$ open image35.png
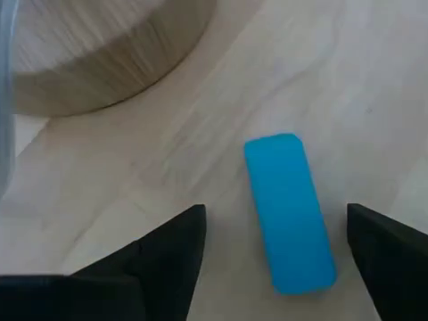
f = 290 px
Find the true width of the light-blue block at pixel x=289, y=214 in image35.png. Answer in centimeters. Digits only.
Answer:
2.2
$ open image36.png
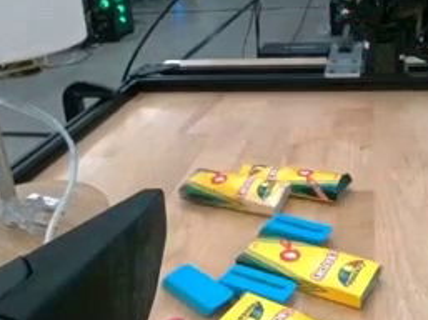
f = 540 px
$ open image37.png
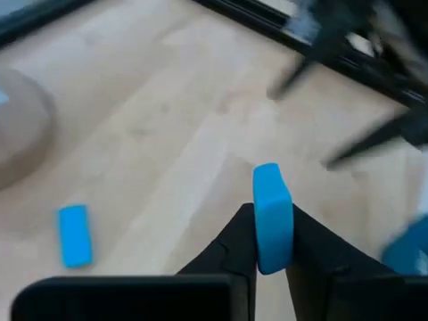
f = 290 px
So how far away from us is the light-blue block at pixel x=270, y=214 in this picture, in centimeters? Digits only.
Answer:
8.0
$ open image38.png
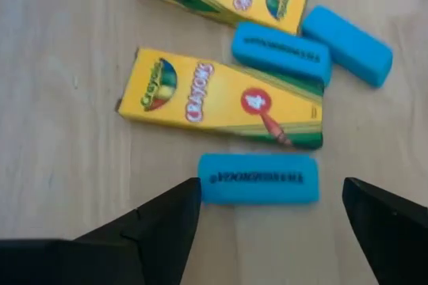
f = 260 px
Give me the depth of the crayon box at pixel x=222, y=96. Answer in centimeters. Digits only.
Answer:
12.5
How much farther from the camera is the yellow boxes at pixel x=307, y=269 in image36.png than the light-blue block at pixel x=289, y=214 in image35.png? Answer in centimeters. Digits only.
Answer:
27.5
